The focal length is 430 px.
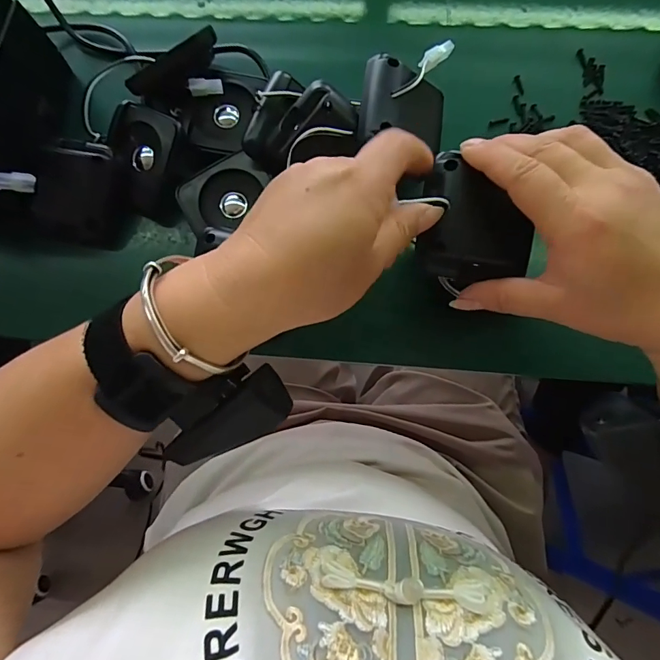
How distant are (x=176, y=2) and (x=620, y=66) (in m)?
0.397

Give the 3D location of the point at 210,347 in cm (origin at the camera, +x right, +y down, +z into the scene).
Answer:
(-5.0, 0.7, 18.2)

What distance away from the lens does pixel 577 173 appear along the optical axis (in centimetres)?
20.0

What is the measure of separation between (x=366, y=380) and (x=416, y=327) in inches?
14.55

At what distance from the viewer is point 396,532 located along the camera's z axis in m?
0.246

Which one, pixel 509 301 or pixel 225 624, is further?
pixel 509 301

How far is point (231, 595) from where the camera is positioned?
0.639 ft

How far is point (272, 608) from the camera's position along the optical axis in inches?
7.51

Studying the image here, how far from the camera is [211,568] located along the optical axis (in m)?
0.205

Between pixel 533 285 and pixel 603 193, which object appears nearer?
pixel 603 193

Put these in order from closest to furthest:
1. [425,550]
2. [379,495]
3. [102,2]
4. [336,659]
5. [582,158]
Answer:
1. [336,659]
2. [582,158]
3. [425,550]
4. [379,495]
5. [102,2]

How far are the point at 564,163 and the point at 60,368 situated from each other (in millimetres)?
264

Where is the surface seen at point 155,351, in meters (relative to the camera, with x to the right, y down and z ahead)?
(-0.073, 0.008, 0.180)

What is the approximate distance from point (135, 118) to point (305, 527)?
12.32 inches

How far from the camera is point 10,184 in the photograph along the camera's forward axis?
0.979 feet

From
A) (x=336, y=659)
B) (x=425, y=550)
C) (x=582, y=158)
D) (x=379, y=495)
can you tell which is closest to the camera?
(x=336, y=659)

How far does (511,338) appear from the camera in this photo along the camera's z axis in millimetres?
339

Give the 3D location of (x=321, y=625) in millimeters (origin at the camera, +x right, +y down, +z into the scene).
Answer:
(-4, 126, 190)

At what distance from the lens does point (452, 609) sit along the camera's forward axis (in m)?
0.206

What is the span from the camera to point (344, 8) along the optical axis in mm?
370

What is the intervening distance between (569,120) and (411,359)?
0.233 m

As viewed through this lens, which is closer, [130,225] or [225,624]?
[225,624]

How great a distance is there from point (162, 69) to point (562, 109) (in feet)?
1.034
